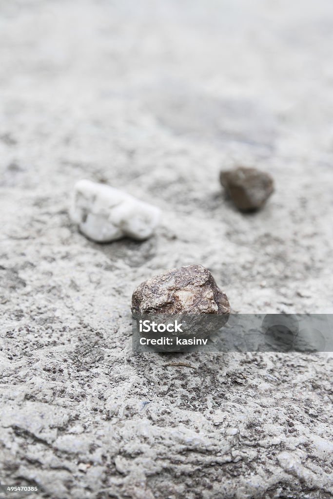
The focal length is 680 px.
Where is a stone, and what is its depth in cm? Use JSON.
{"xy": [184, 300], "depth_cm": 28.3}
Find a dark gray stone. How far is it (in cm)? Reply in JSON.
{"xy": [247, 187], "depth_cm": 36.8}
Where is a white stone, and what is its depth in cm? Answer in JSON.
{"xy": [110, 213], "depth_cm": 33.5}
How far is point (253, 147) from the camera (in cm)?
43.5
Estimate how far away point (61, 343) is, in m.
0.288
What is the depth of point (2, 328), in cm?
28.9
